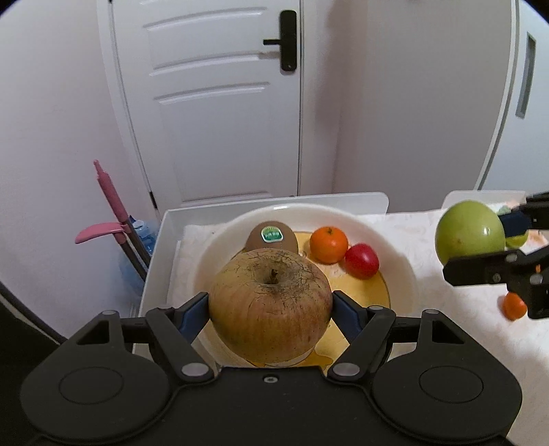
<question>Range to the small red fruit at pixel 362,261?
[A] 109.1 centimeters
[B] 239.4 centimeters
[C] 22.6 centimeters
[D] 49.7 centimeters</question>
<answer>[C] 22.6 centimeters</answer>
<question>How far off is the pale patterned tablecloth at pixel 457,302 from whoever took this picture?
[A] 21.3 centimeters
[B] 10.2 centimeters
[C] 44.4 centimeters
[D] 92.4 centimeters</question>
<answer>[A] 21.3 centimeters</answer>
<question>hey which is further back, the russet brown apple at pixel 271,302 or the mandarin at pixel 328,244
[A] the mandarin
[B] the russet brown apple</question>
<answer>[A] the mandarin</answer>
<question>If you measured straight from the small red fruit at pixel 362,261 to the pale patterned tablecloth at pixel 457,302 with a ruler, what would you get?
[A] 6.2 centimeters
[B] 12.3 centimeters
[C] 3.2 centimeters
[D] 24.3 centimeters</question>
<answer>[B] 12.3 centimeters</answer>
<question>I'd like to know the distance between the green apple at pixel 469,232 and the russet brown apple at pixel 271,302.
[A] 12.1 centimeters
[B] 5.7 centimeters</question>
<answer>[A] 12.1 centimeters</answer>
